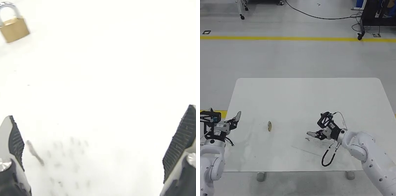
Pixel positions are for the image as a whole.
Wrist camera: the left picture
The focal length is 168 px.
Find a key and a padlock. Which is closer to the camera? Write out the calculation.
Key: pixel (34, 153), depth ≈ 20.6 cm
Padlock: pixel (13, 26), depth ≈ 27.5 cm
Comparison: 20.6 < 27.5
Closer: key
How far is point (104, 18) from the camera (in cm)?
31.5
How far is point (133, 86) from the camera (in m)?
0.244
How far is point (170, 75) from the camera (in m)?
0.251
